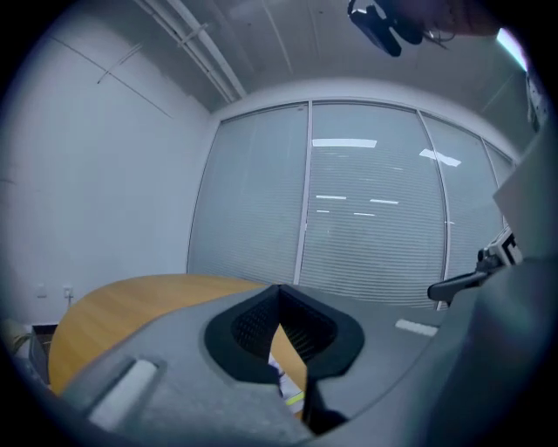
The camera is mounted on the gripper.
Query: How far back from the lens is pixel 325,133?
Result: 0.943 meters
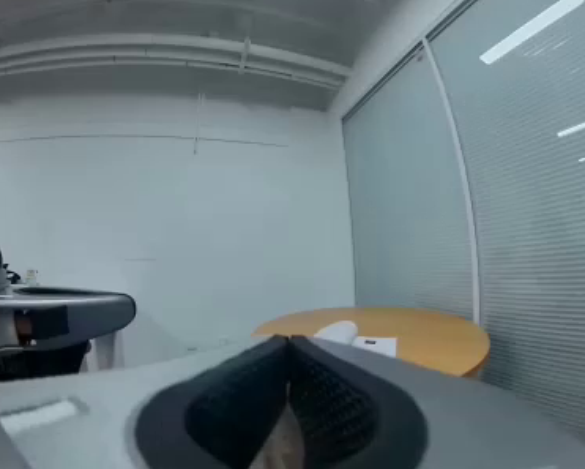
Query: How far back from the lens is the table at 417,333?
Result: 0.879 meters
